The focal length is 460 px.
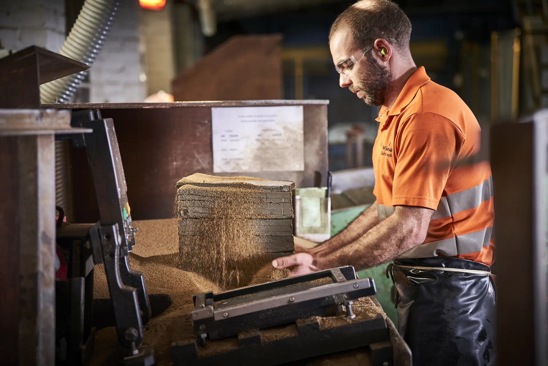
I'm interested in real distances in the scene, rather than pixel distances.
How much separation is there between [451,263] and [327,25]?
11606mm

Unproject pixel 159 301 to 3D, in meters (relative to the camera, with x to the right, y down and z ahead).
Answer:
(-0.41, 0.43, 1.64)

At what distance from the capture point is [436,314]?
179cm

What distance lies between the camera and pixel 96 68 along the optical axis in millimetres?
5262

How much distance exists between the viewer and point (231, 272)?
1.82m

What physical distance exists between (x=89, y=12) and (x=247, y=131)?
4.15ft

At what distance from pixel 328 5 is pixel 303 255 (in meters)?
10.8

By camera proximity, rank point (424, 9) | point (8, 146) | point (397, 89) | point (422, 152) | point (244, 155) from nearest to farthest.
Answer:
point (8, 146) < point (422, 152) < point (397, 89) < point (244, 155) < point (424, 9)

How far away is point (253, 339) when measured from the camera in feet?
4.29

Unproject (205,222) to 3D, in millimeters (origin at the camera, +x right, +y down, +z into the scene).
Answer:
(-274, 156, 1819)

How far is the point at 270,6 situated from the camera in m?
9.37

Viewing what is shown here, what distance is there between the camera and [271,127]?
241cm

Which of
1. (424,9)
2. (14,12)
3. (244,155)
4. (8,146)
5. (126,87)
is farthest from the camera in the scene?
(424,9)

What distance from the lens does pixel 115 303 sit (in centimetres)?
134

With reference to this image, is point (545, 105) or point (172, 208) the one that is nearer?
point (172, 208)

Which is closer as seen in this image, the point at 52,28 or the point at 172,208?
the point at 172,208

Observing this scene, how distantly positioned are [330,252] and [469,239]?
21.6 inches

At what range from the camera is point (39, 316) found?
1.16m

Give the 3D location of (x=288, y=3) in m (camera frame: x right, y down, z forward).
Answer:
(0.30, -3.69, 9.38)

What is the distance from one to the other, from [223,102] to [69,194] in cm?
92

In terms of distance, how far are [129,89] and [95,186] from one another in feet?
15.3

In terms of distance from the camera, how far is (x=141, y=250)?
6.89 feet

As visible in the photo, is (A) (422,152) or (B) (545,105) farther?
(B) (545,105)
